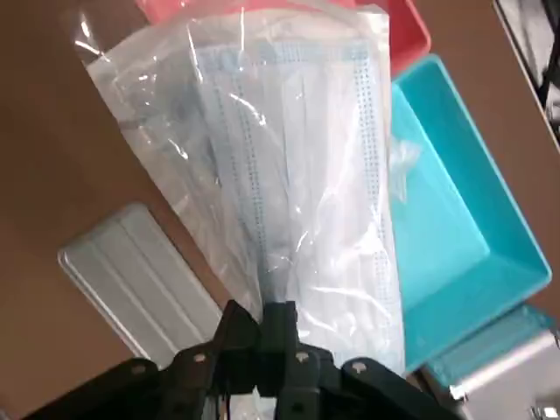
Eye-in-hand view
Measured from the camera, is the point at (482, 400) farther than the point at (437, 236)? Nope
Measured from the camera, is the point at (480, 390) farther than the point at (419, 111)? Nope
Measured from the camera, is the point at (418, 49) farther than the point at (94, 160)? Nope
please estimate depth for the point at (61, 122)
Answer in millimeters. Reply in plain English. Close to 439 mm.
